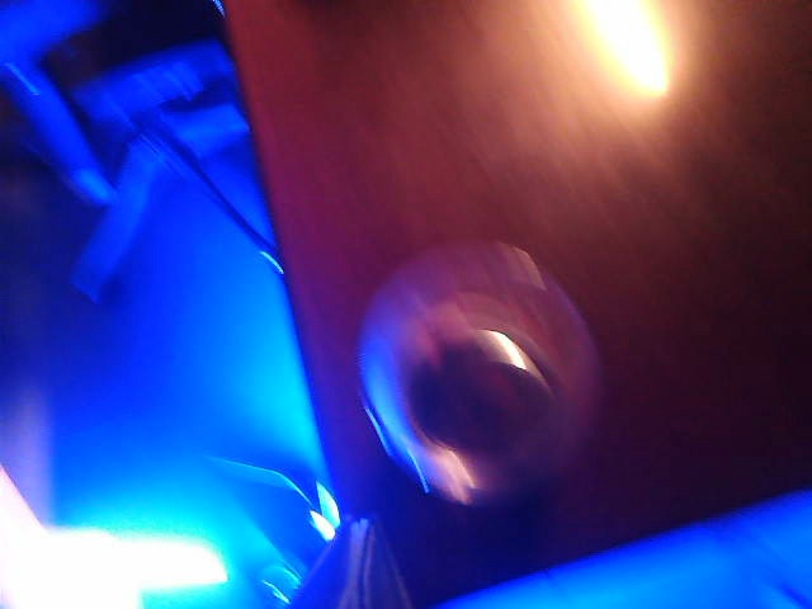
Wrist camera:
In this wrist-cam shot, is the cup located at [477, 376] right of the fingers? yes
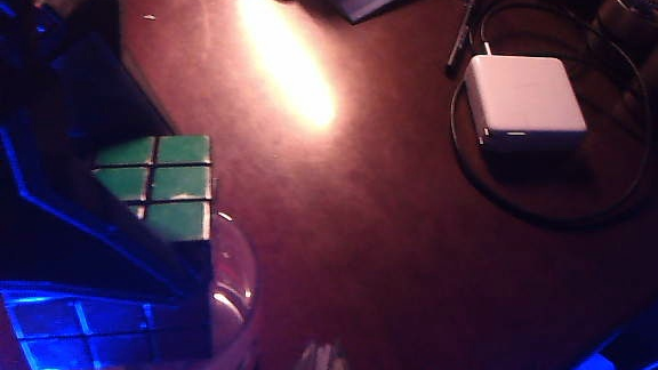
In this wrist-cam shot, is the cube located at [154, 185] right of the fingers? no
